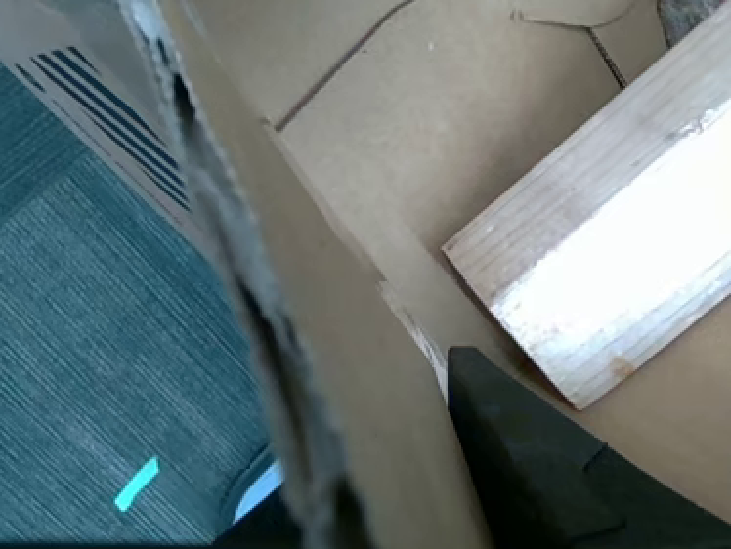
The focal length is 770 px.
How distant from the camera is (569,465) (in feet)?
0.231

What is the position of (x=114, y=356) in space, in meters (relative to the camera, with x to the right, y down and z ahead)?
(-0.140, 0.046, 0.425)

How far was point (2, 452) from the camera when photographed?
0.414 metres

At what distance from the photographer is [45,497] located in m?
0.427

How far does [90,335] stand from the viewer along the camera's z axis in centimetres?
42.1

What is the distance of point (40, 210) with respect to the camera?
1.321 feet

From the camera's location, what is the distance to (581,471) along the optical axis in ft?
0.228

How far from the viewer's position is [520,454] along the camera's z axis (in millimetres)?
73

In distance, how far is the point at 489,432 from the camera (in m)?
0.079

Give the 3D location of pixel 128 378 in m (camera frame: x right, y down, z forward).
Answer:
(-0.133, 0.058, 0.428)

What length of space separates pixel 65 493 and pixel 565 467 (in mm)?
419

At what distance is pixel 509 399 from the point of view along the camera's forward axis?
8.7 centimetres

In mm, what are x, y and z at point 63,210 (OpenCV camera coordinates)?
(-161, -34, 405)
